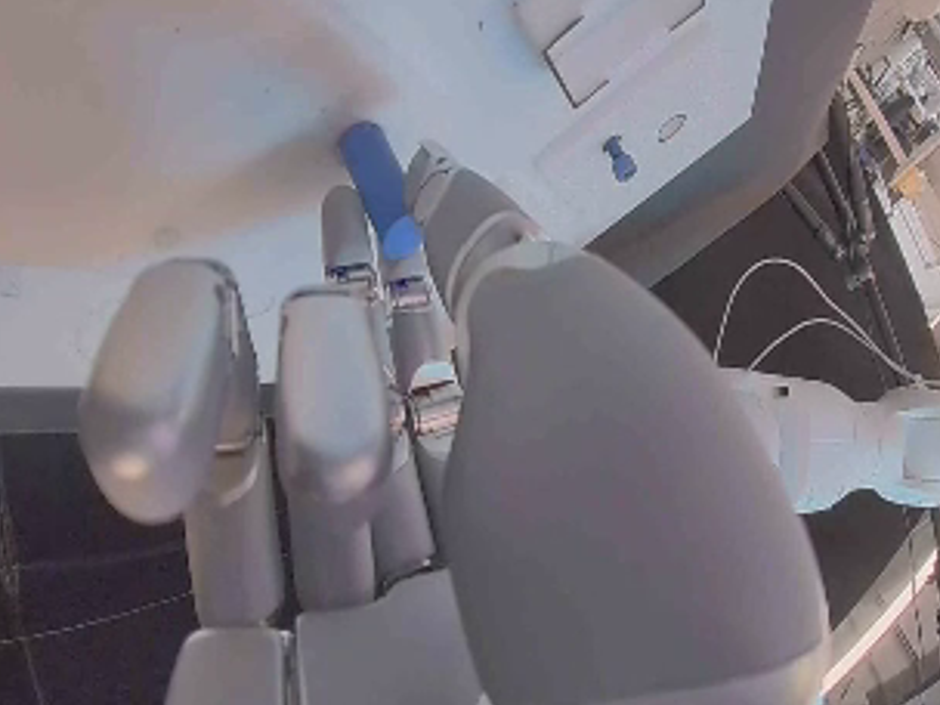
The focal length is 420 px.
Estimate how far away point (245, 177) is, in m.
0.135
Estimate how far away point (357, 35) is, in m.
0.115
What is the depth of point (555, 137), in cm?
21.0
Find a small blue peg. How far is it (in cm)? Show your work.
Pixel: (378, 183)
Endpoints: (353, 124), (410, 251)
Apparent size = √((410 − 353)² + (251 − 124)²) = 139 px
Physical size ≈ 4.2 cm
Depth = focal length × physical size ÷ apparent size = 420 × 4.2 ÷ 139 = 12.7 cm
